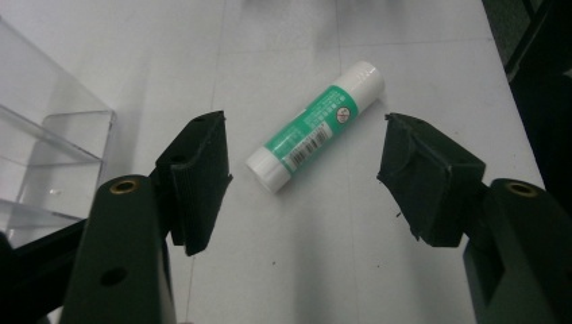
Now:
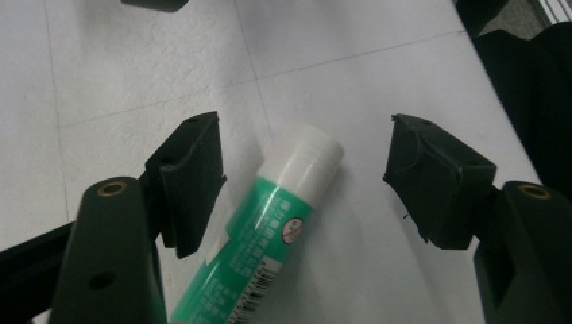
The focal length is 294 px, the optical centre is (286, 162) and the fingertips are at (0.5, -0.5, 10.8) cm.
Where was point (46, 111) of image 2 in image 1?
[214, 45]
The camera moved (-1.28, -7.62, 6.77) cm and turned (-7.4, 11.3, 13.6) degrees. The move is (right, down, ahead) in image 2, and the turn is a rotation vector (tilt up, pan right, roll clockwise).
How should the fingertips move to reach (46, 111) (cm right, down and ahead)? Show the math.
Same point in image 1: (214, 45)
Lens distortion: small
Corrected for the turn = (214, 45) rotated by (7.4, -11.3, -13.6) degrees = (107, 18)
Disparity in y = 18 - 111 = -93 px
Pixels from centre = 18 - 162 = -144 px
Depth = (focal length * move down - pixels from centre * move ahead) / disparity = (294 * (-7.62) - (-144) * 6.77) / (-93) = (-2240.28 - (-974.88)) / (-93) = -1265.4 / (-93) = 13.6 cm
Right of the camera = (x - centre x) * depth / focal length = (46 - 286) * 13.6 / 294 = -11.1 cm
Down from the camera = (y - centre y) * depth / focal length = (111 - 162) * 13.6 / 294 = -2.4 cm
From the fingertips = (right, down, depth) - fingertips = (-11.1, -2.4, 13.6) - (0.5, -0.5, 10.8) = (-11.6, -1.9, 2.8) cm
If I closed now, would that point be between the fingertips? no
